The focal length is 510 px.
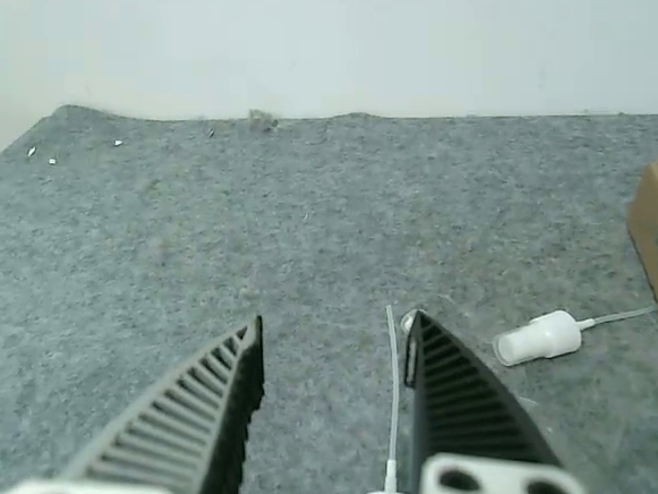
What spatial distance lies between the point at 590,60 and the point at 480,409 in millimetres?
437

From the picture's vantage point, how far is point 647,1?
39.7 centimetres

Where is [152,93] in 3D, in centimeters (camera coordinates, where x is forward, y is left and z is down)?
(54.0, 18.8, -16.3)

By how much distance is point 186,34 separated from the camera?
19.59 inches

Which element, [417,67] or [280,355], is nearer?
[280,355]

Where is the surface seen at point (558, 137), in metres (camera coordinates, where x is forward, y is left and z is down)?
(0.404, -0.179, -0.085)

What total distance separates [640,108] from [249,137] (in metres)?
0.35

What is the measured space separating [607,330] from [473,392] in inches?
8.86

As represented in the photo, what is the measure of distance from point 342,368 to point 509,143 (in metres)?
0.24

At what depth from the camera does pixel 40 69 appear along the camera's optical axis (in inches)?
21.63

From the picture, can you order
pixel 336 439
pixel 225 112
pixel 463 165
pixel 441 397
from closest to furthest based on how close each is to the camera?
1. pixel 441 397
2. pixel 336 439
3. pixel 463 165
4. pixel 225 112

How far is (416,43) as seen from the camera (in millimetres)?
462

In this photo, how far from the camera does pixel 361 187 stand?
38.1 cm

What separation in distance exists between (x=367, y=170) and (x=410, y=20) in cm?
15.6

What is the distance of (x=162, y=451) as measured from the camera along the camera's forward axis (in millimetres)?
80

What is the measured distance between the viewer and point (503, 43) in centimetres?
44.4

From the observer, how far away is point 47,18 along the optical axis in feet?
1.64

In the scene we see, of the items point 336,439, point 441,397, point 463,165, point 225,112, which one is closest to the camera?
point 441,397

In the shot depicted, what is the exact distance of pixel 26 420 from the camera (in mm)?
280

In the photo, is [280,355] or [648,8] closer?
[280,355]

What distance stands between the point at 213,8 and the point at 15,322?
1.065 ft

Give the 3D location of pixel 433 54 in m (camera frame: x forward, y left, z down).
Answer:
(0.463, -0.094, -0.173)

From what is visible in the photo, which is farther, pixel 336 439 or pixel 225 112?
pixel 225 112
